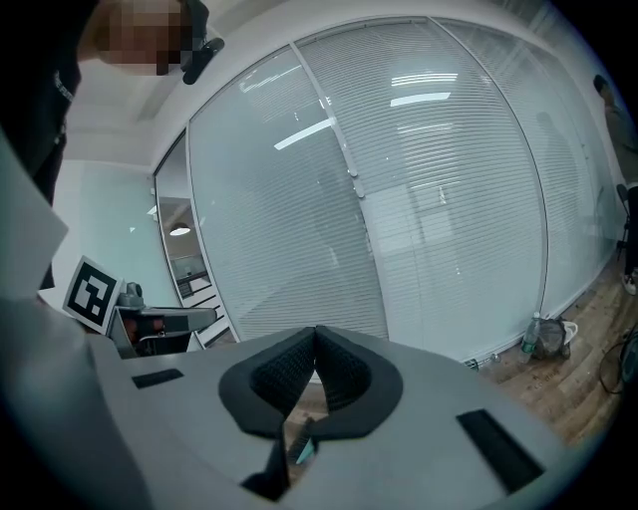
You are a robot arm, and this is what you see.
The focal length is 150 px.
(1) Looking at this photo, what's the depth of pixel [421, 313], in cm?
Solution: I'd say 59.9 centimeters.
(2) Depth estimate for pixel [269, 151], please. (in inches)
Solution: 26.6 inches, roughly.
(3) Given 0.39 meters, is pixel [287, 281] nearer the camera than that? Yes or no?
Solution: No
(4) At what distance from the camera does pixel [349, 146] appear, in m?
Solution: Pixel [349, 146] sits about 0.570 meters away.
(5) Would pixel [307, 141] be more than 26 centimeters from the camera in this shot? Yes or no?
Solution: Yes
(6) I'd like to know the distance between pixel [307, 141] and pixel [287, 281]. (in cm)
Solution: The distance is about 70.0 centimeters.
